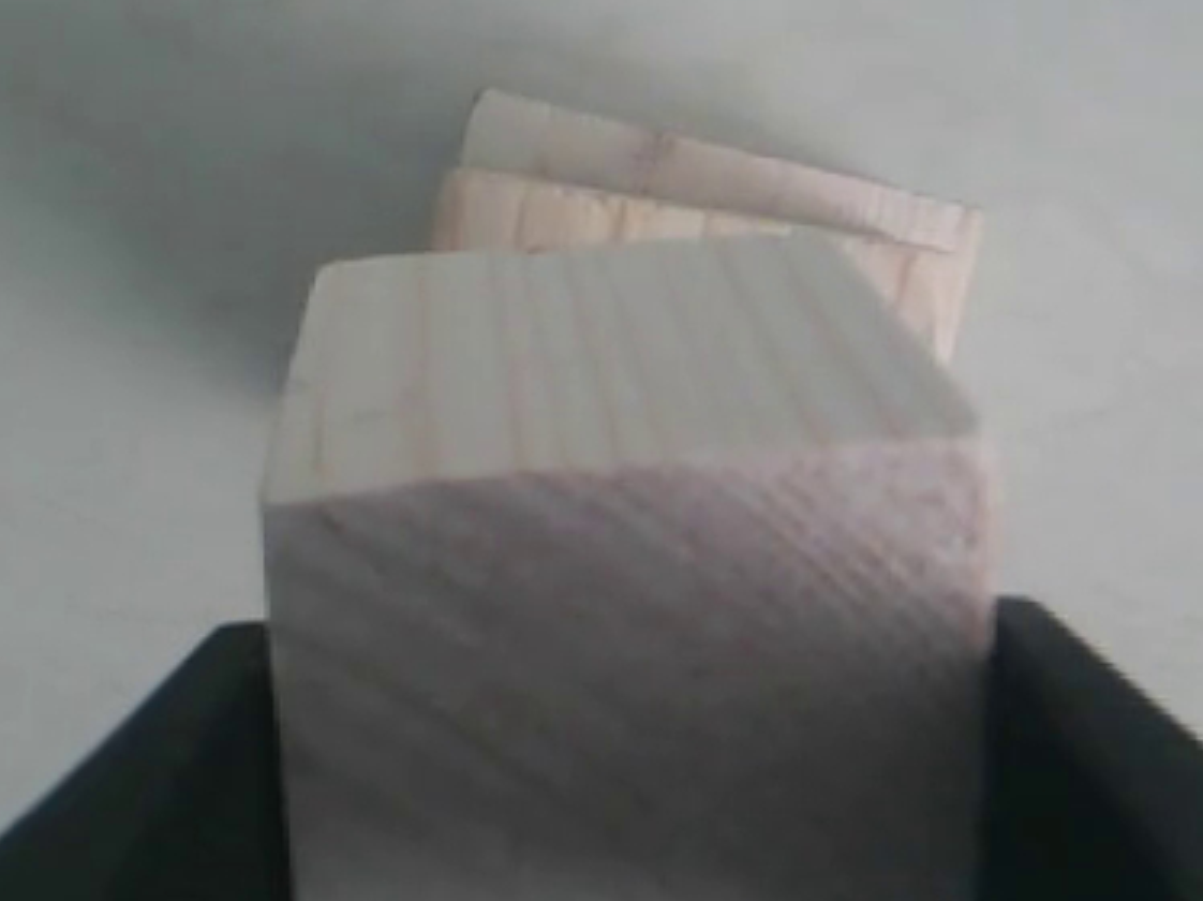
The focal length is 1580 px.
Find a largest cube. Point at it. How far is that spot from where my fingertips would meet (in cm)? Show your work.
Where the fingertips would meet: pixel (620, 737), depth ≈ 12.0 cm
Largest cube: pixel (628, 516), depth ≈ 10.3 cm
Ahead = object depth − fingertip depth = 10.3 − 12.0 = -1.7 cm
Right of the fingertips ≈ 0.0 cm
Down from the fingertips ≈ -1.9 cm
Total distance = √(ahead² + right² + down²) = √((-1.7)² + 0.0² + (-1.9)²) = 2.5 cm
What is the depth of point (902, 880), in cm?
8.0
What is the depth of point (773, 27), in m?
0.32
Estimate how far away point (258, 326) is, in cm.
32.9
